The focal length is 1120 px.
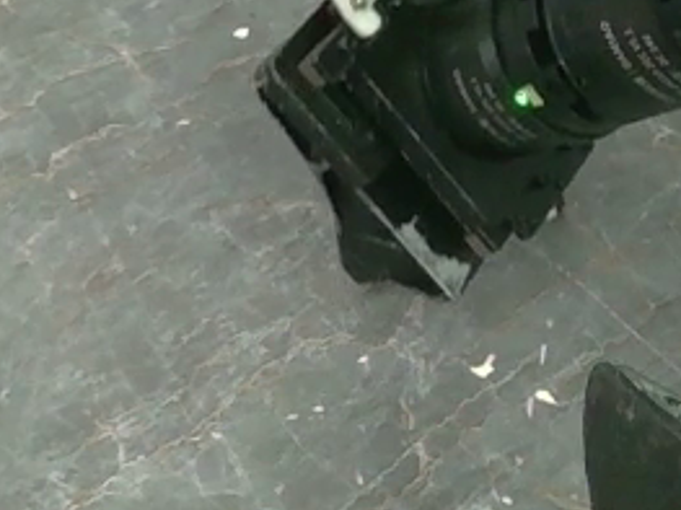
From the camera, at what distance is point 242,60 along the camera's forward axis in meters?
0.518

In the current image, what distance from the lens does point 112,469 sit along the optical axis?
0.429m

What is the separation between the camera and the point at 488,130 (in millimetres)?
333

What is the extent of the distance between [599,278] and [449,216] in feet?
0.340

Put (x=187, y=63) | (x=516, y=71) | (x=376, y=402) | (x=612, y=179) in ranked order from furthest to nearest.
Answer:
(x=187, y=63) > (x=612, y=179) > (x=376, y=402) > (x=516, y=71)

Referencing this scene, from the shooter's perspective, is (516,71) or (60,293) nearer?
(516,71)

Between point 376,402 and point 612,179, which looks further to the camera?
point 612,179

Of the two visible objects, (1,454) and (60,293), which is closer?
(1,454)

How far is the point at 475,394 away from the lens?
425mm

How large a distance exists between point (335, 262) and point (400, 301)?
32mm

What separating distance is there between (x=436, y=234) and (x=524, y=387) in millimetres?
88

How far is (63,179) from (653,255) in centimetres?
25.5

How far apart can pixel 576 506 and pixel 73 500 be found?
0.187m

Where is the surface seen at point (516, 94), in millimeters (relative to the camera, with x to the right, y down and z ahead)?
(48, -45, 314)

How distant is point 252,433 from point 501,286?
0.113 meters

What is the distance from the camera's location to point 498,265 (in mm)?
450

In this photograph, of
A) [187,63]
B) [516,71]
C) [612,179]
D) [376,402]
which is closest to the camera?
[516,71]

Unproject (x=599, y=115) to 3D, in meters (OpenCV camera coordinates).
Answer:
(0.069, -0.038, 0.307)

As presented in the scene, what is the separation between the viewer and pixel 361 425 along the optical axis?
42.5 cm

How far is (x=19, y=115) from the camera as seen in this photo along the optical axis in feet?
1.706

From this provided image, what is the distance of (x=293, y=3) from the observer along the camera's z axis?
0.531m

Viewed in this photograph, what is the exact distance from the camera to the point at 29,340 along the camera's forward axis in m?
0.461

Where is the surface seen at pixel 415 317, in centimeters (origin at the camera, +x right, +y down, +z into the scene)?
(2.9, 2.4, 44.5)
